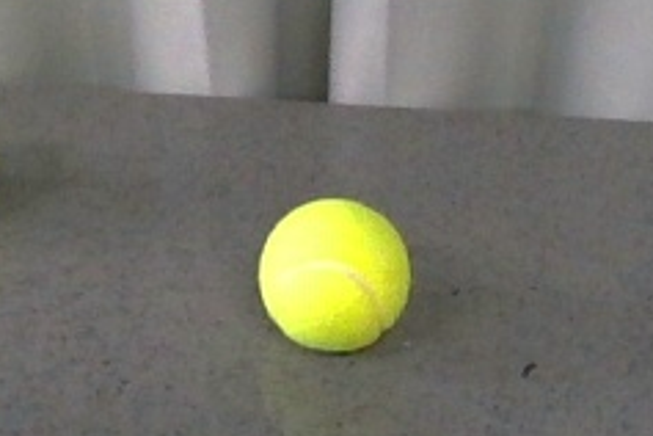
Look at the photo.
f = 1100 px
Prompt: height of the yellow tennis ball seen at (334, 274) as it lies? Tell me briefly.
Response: I'd say 6.3 cm.

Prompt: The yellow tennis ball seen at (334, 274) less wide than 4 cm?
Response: no

